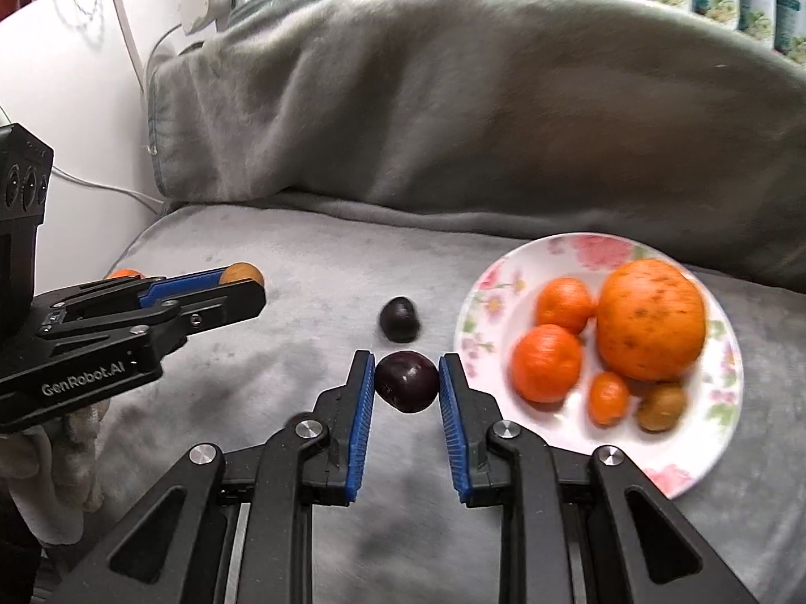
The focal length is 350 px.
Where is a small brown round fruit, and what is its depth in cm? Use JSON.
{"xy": [241, 271], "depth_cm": 16.2}
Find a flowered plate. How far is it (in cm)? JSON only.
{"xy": [496, 314], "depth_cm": 19.7}
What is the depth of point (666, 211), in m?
0.208
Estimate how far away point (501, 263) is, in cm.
21.2
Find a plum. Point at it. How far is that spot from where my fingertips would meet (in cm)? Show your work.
Where the fingertips would meet: pixel (405, 370), depth ≈ 12.9 cm
Plum: pixel (404, 375), depth ≈ 11.1 cm
Ahead = object depth − fingertip depth = 11.1 − 12.9 = -1.8 cm
Right of the fingertips ≈ 0.0 cm
Down from the fingertips ≈ -0.3 cm
Distance = √(ahead² + right² + down²) = √((-1.8)² + 0.0² + (-0.3)²) = 1.8 cm
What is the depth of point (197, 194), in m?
0.376
